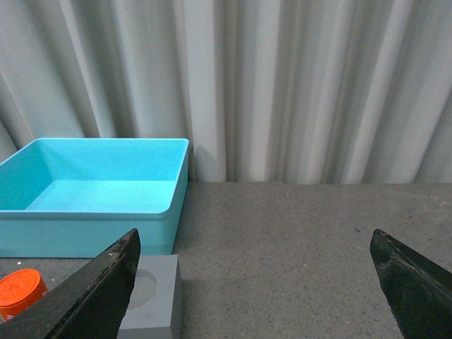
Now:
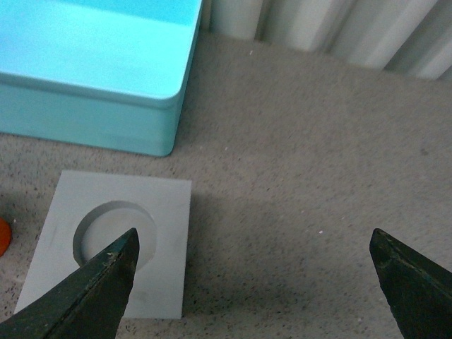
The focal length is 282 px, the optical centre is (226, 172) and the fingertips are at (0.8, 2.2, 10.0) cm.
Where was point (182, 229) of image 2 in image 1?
[171, 279]
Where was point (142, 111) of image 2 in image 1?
[148, 223]
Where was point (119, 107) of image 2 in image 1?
[135, 222]
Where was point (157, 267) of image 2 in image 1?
[156, 301]
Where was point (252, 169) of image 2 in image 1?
[228, 259]
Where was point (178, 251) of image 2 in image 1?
[169, 290]
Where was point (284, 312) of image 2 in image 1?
out of view
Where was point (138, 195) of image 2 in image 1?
[145, 265]
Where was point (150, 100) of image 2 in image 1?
[151, 215]
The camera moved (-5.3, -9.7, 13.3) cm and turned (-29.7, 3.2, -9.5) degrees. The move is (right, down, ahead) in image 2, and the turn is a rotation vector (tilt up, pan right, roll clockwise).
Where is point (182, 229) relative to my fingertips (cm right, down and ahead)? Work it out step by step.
Match in image 1: (171, 279)
Lens distortion: small
With the camera's turn undone = (171, 279) rotated by (29.7, -3.2, 9.5) degrees = (153, 117)
Shift in y = 117 - 229 = -112 px
Pixels from centre = 117 - 172 = -55 px
Depth = (focal length * move down - pixels from centre * move ahead) / shift = (282 * (-9.7) - (-55) * 13.3) / (-112) = (-2735.4 - (-731.5)) / (-112) = -2003.9 / (-112) = 17.9 cm
Right of the camera = (x - centre x) * depth / focal length = (182 - 226) * 17.9 / 282 = -2.8 cm
Down from the camera = (y - centre y) * depth / focal length = (229 - 172) * 17.9 / 282 = 3.6 cm
Offset = (right, down, depth) - fingertips = (-2.8, 3.6, 17.9) - (0.8, 2.2, 10.0) = (-3.6, 1.4, 7.9) cm
Between the fingers? no
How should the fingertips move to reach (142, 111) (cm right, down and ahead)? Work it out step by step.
Match in image 1: (148, 223)
Lens distortion: small
With the camera's turn undone = (148, 223) rotated by (29.7, -3.2, 9.5) degrees = (131, 56)
Shift in y = 56 - 111 = -55 px
Pixels from centre = 56 - 172 = -116 px
Depth = (focal length * move down - pixels from centre * move ahead) / shift = (282 * (-9.7) - (-116) * 13.3) / (-55) = (-2735.4 - (-1542.8)) / (-55) = -1192.6 / (-55) = 21.7 cm
Right of the camera = (x - centre x) * depth / focal length = (142 - 226) * 21.7 / 282 = -6.5 cm
Down from the camera = (y - centre y) * depth / focal length = (111 - 172) * 21.7 / 282 = -4.7 cm
Offset = (right, down, depth) - fingertips = (-6.5, -4.7, 21.7) - (0.8, 2.2, 10.0) = (-7.3, -6.9, 11.7) cm
Between the fingers? no
